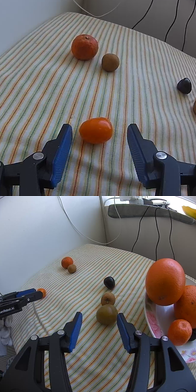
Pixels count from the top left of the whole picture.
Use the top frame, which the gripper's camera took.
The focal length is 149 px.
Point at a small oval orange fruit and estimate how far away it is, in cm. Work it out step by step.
Position in the image: (95, 130)
Opposite edges: (79, 133), (113, 128)
Size in pixels = √((113 − 79)² + (133 − 128)²) = 34 px
Real size ≈ 2.9 cm
Distance = focal length × real size ÷ size in pixels = 149 × 2.9 ÷ 34 = 12.7 cm
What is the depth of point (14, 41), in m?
0.202
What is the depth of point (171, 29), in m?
0.438
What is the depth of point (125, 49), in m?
0.262
